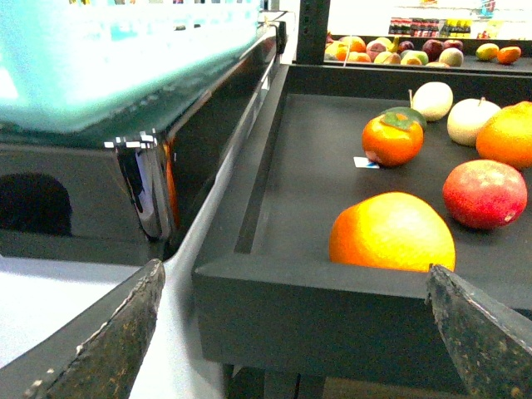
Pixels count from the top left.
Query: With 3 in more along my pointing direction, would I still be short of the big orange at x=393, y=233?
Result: Yep
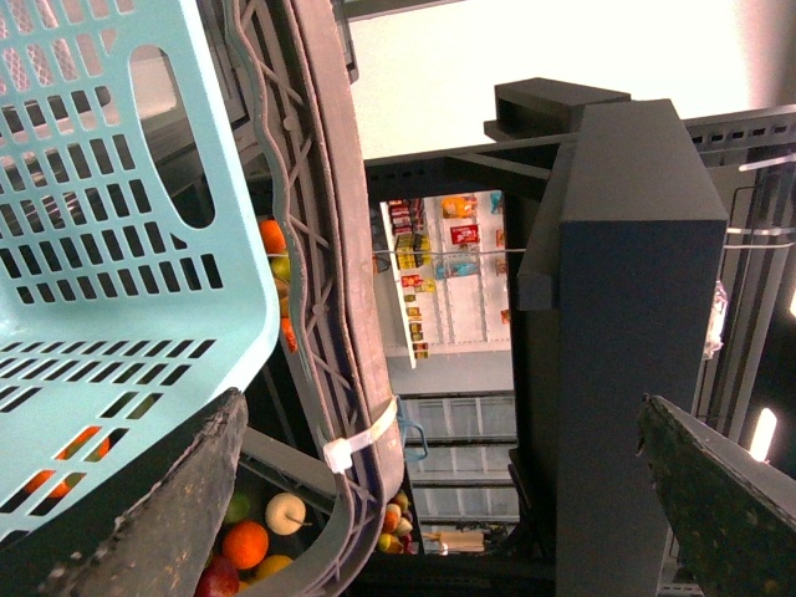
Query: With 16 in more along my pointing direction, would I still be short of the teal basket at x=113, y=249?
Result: Nope
